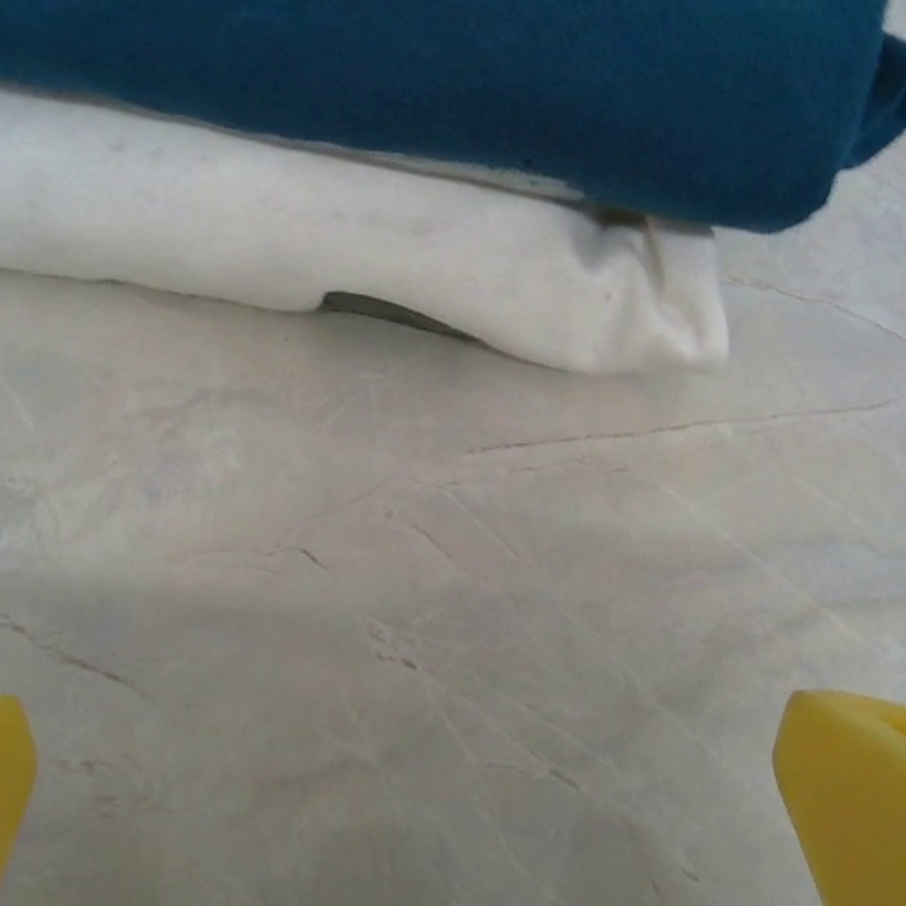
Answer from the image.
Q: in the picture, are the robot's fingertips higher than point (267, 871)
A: Yes.
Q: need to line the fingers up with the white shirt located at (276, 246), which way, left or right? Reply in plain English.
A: With the gripper as reference, the white shirt located at (276, 246) sits to the left.
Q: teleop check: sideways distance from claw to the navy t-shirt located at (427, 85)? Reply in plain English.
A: The lateral offset of the navy t-shirt located at (427, 85) from the gripper fingertips is 0.2 inches right.
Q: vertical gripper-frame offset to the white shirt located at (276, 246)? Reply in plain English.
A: Relative to where the jaws point in the wrist view, the white shirt located at (276, 246) is 1.8 inches up.
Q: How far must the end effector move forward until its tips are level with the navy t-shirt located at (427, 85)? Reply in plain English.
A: The forward distance from the fingertips along the gripper's pointing direction to the navy t-shirt located at (427, 85) is 3.1 inches.
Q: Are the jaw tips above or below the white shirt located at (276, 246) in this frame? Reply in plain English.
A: In the frame, the jaw tips are below the white shirt located at (276, 246).
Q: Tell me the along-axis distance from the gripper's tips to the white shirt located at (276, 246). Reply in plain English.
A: The white shirt located at (276, 246) lies ahead of the gripper tips, along the gripper axis, by 3.4 inches.
